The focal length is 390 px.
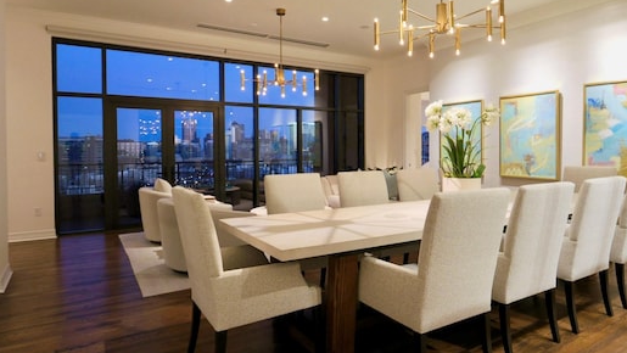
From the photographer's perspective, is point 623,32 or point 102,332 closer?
point 102,332

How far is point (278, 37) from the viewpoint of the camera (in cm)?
651

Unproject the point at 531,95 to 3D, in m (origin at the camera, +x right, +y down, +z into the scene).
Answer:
(3.04, -1.13, 5.34)

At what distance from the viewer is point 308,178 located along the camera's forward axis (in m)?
3.40

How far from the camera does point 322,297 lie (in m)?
2.14

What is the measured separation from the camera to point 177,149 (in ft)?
21.2

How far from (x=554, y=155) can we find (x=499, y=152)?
0.82m

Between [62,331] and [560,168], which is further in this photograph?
[560,168]

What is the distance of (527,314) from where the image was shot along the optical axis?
9.29 ft

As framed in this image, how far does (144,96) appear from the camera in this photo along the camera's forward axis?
20.3 feet

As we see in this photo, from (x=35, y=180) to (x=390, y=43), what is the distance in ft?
19.3

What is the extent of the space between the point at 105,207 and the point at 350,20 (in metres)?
4.57

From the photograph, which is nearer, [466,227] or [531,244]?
[466,227]

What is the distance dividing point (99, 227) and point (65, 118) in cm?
164

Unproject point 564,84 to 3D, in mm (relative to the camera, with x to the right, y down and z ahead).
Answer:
(3291, -1206, 5000)

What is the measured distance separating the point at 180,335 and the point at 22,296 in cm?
169

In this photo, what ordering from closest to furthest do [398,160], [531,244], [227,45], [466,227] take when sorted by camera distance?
[466,227]
[531,244]
[227,45]
[398,160]

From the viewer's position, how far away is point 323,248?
1924mm

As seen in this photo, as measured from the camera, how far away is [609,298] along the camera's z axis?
2837mm

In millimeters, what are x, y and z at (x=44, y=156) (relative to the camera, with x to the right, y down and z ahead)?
(-3710, -284, 5523)

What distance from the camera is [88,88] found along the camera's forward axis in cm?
584

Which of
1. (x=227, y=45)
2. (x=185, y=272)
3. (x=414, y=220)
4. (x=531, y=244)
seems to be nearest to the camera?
(x=531, y=244)

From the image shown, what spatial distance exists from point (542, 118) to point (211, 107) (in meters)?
5.11
